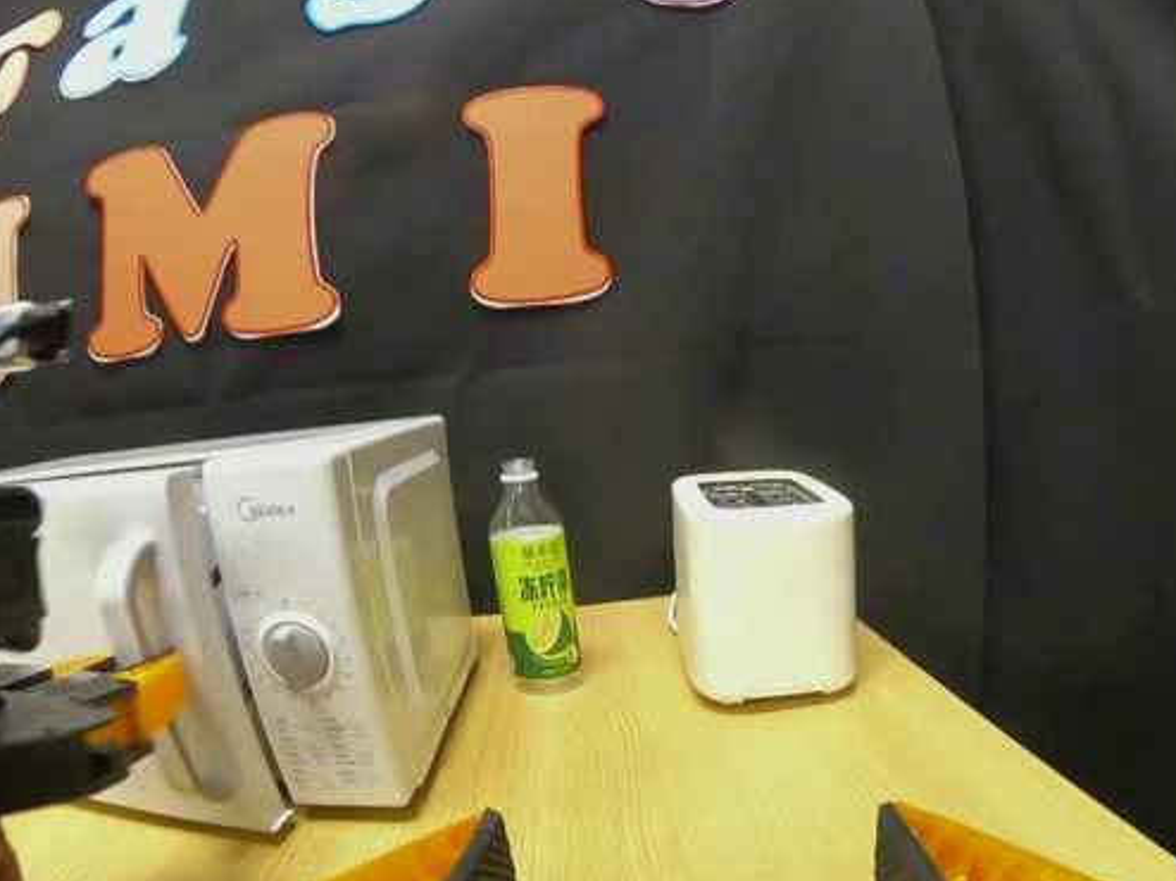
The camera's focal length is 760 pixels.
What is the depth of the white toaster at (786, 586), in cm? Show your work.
Physical size ≈ 12.6 cm
Opposite edges: (673, 589), (854, 585)
Size in the image = √((854 - 673)² + (589 - 585)²) = 181 px
Distance from the camera = focal length · physical size / size in the image = 760 · 12.6 / 181 = 52.9 cm
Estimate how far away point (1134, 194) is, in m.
0.657
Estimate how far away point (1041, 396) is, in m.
0.827
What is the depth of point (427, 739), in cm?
44.6
